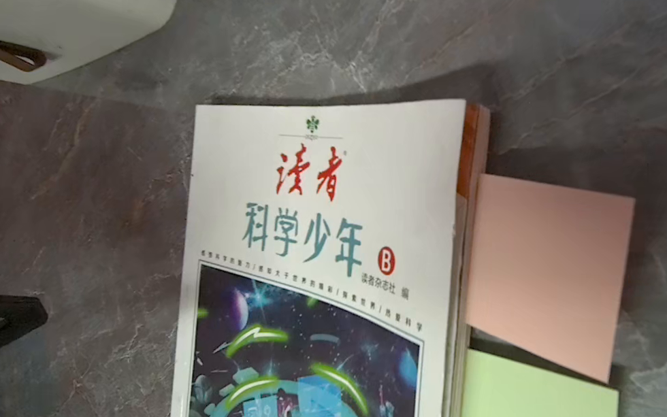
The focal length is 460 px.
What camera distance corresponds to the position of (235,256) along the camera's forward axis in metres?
0.270

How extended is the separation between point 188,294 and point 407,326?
162mm

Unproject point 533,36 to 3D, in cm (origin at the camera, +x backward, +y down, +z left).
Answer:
(-15.6, -6.0, -7.4)

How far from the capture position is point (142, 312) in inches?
13.81

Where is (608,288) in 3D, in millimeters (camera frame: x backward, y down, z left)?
(-124, 23, -83)

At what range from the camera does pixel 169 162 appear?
1.081 feet

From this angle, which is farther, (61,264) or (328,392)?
(61,264)

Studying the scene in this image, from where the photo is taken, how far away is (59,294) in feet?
1.461

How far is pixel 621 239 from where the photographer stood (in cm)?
12.2

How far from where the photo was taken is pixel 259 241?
10.13 inches

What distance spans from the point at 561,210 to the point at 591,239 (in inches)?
0.51

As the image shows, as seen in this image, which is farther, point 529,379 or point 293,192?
point 293,192

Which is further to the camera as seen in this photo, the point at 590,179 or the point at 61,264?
the point at 61,264

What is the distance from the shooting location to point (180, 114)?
323mm

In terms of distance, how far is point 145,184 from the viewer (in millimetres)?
351

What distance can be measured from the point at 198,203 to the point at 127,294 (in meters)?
0.112

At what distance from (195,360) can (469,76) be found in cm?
22.0

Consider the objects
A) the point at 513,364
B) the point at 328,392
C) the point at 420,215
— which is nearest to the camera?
the point at 513,364

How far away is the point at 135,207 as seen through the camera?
0.360 meters

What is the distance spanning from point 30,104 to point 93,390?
259 millimetres

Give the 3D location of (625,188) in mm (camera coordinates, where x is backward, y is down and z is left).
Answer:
(-134, -6, -96)

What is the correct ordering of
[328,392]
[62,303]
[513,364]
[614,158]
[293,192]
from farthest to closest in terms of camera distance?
1. [62,303]
2. [293,192]
3. [328,392]
4. [513,364]
5. [614,158]

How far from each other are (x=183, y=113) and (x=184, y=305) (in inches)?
4.39
